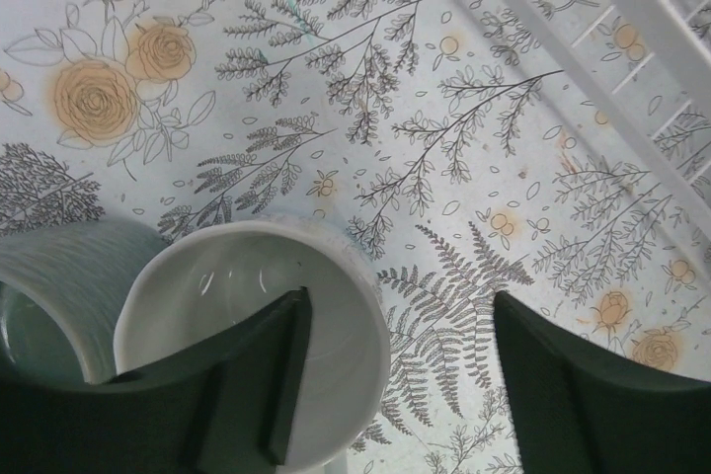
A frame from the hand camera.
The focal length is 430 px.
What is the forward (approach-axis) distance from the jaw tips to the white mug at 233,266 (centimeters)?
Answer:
About 4.9 centimetres
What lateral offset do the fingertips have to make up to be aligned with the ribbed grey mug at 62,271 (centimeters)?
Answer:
11.7 centimetres to the left
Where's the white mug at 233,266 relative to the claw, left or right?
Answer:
Left
